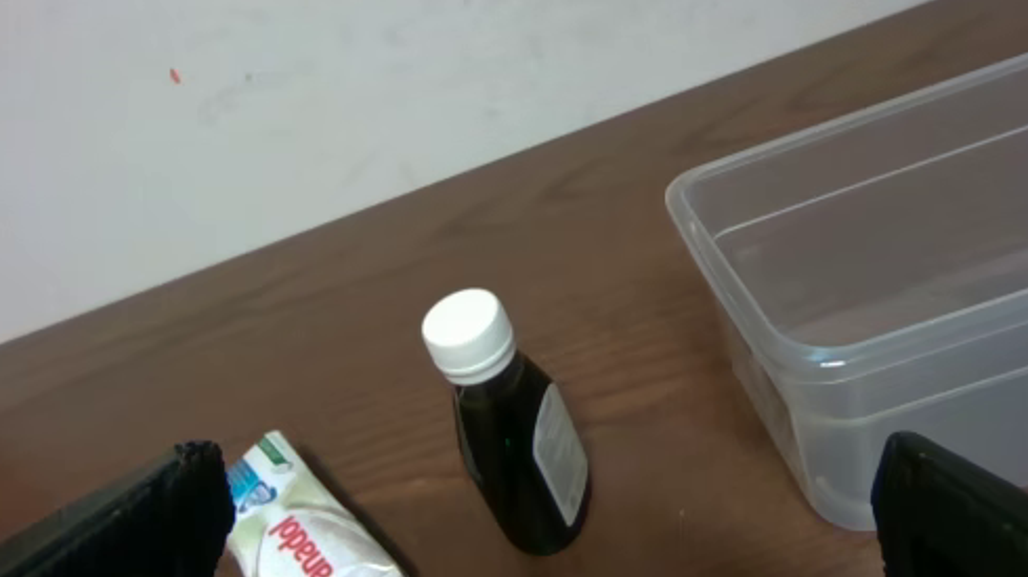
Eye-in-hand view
Direction check: does moving the white cap @ x=468, y=326 to the box @ x=947, y=242 mean going left or right in the image?
right
I'm curious, is the dark bottle narrower than 0.81 in?
no
If someone slid the white packet over to the white cap @ x=468, y=326, would it travel up or down in the frame?
up
Where the white packet is the reference, is the box @ x=947, y=242 right or left of it in the photo?
right
Given that the dark bottle won't move, must the white packet go left or right to reach it?
right
Assuming the dark bottle stays put, should the box @ x=947, y=242 be carried down or up in the picture to reach it?
down
